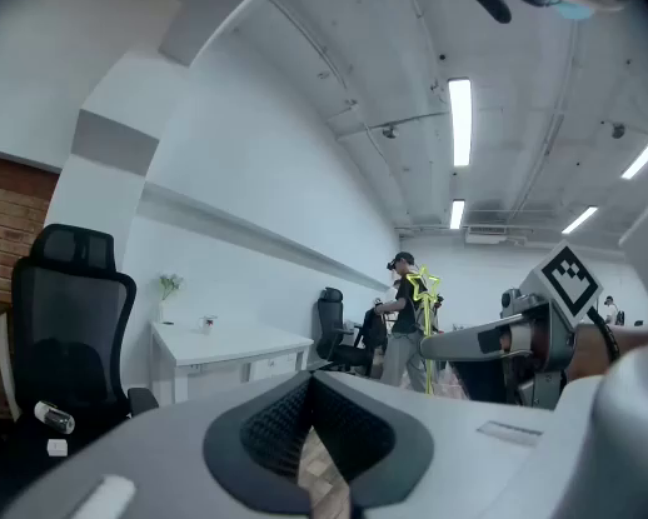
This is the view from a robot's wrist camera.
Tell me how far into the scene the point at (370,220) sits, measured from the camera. 321.4 centimetres
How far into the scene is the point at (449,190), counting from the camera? 328.9 centimetres
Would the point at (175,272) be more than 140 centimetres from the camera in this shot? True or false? False
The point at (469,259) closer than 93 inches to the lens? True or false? False
